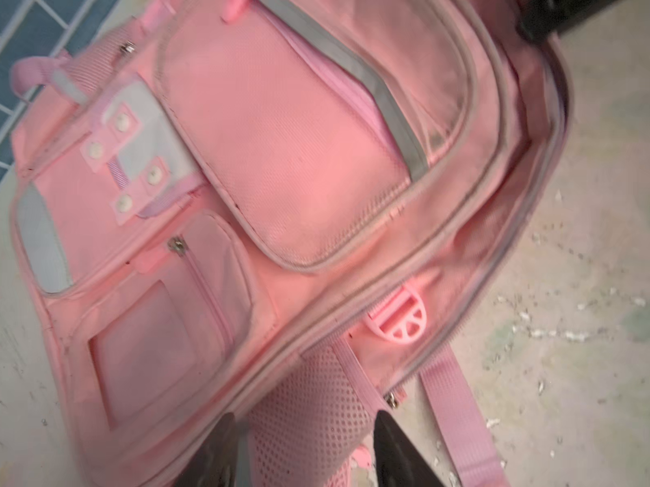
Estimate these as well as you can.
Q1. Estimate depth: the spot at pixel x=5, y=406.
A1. 24.1 cm

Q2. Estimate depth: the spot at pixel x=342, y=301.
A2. 14.2 cm

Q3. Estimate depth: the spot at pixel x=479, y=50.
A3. 16.1 cm

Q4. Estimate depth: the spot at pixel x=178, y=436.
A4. 14.8 cm

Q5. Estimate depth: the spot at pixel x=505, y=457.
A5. 17.2 cm

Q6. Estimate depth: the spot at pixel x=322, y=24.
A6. 18.3 cm

